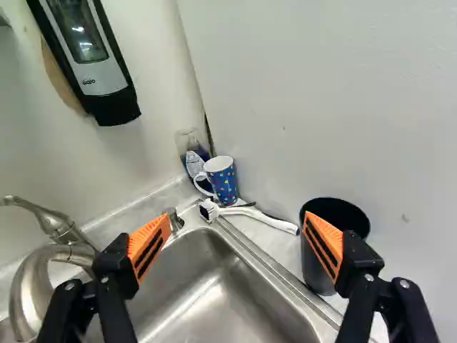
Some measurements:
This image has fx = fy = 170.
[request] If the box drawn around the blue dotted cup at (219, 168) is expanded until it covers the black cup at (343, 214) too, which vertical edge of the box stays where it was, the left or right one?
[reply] left
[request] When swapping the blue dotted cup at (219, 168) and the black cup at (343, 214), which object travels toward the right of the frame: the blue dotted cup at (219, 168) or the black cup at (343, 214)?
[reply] the blue dotted cup
